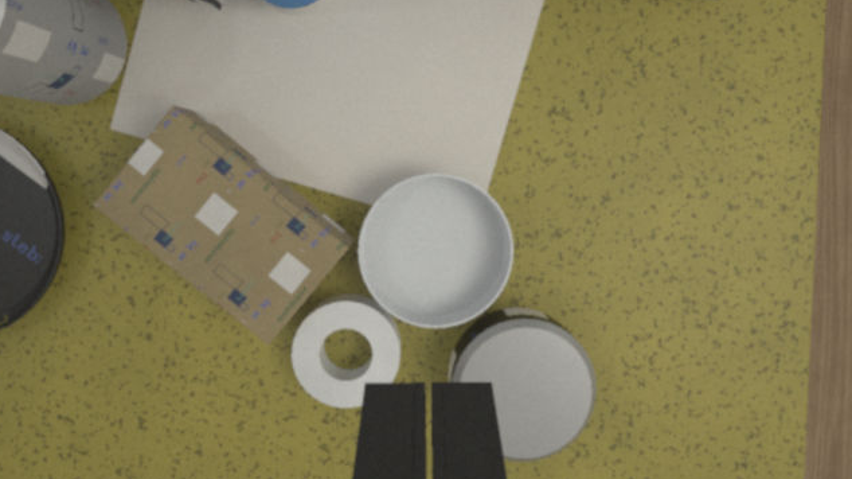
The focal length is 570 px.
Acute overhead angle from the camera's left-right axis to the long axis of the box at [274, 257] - 40°
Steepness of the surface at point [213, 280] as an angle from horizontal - 0°
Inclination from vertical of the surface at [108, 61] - 0°
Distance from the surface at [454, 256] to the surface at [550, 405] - 10 centimetres
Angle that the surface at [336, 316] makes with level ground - 0°
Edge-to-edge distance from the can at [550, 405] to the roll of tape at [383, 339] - 3 centimetres
